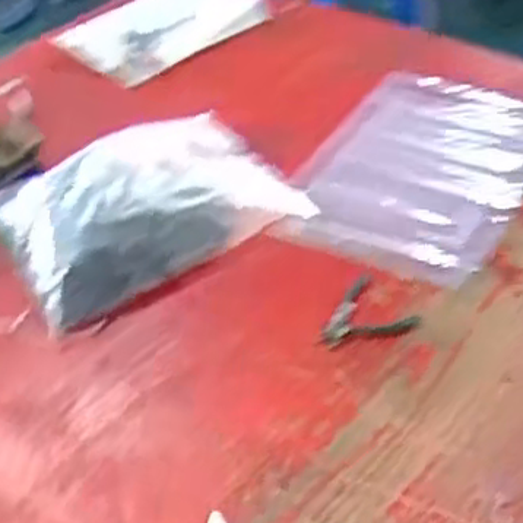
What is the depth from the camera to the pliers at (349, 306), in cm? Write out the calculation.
Edge pixels: (371, 279), (321, 342)
Physical span across the view: about 9.3 cm
Apparent span = sqrt((371 - 321)^2 + (342 - 279)^2) = 80 px
Focal length: about 950 px
Distance = focal length * physical span / apparent span = 950 * 9.3 / 80 = 110.4 cm
